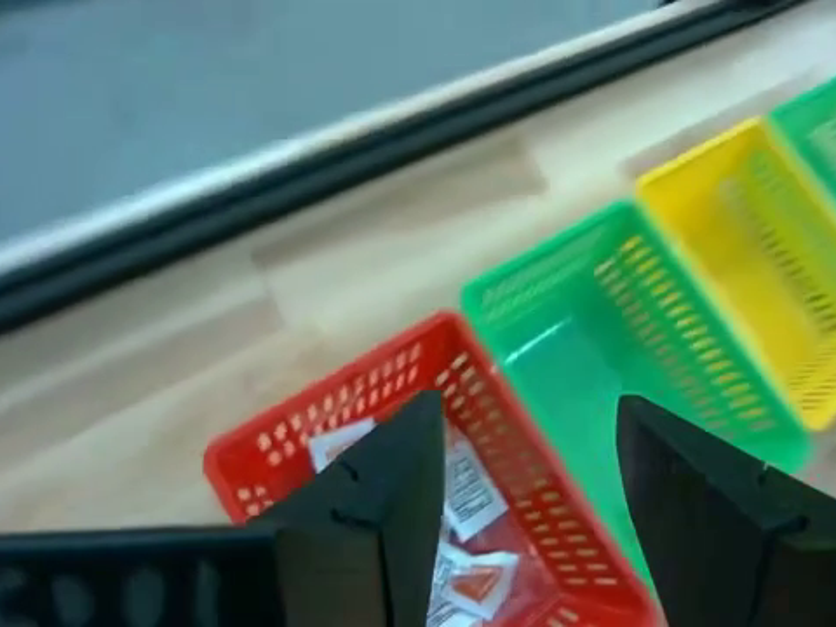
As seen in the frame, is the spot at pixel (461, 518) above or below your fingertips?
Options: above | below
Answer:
below
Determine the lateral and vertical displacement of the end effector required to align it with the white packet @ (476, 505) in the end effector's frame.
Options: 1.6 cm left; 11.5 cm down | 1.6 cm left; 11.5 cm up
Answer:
1.6 cm left; 11.5 cm down
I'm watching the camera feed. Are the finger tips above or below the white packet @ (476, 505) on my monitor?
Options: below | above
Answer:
above
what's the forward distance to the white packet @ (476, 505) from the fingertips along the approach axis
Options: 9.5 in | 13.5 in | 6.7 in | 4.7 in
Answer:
4.7 in
